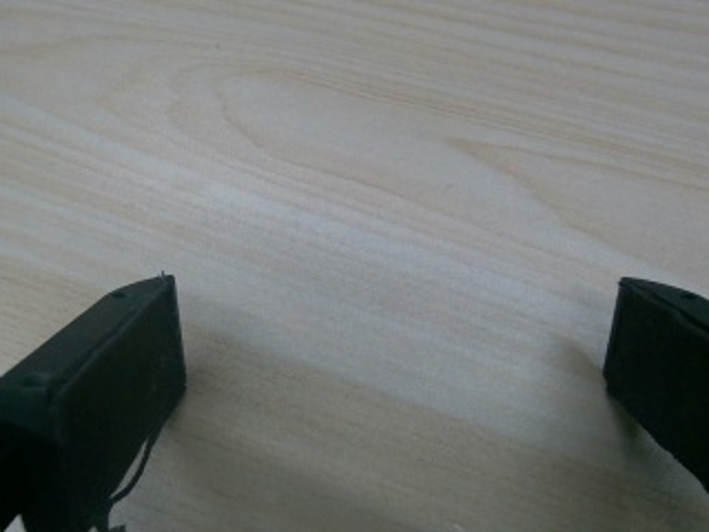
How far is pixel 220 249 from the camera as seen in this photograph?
11.5 centimetres

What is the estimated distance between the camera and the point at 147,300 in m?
0.073

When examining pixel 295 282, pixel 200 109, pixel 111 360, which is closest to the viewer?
pixel 111 360

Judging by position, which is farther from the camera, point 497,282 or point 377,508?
point 497,282

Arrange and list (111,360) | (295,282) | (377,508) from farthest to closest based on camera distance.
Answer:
1. (295,282)
2. (377,508)
3. (111,360)

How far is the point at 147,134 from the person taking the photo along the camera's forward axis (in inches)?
5.18

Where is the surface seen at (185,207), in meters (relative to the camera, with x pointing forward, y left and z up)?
(0.120, 0.043, 0.015)

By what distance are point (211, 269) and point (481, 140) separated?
7.9cm

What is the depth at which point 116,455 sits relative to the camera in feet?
0.212

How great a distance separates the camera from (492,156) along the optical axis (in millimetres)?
129

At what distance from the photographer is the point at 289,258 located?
0.375 feet

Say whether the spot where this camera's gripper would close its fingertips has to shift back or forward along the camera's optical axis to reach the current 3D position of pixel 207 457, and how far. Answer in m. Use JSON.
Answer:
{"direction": "back", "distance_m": 0.019}

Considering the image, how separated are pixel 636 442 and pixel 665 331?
3.2 centimetres

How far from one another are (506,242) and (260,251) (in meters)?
0.059

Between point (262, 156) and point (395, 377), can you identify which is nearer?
point (395, 377)

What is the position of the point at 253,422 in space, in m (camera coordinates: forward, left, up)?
(0.097, 0.020, -0.032)

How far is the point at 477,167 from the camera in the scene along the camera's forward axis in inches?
5.02

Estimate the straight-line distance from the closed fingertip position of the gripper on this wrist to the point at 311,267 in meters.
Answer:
0.020

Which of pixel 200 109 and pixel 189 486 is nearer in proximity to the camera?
pixel 189 486

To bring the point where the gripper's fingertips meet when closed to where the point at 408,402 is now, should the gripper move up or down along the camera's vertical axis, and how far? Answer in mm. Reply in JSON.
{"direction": "down", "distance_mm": 19}

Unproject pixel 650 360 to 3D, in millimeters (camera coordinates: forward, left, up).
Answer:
(80, -49, -16)

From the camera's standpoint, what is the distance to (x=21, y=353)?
0.335 ft

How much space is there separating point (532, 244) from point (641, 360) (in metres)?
0.041

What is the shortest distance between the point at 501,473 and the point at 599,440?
0.070 feet

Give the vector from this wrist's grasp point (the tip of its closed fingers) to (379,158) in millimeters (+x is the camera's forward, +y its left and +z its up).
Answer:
(16, 1, 37)

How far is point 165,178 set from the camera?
0.408ft

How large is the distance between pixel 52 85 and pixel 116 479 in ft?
0.409
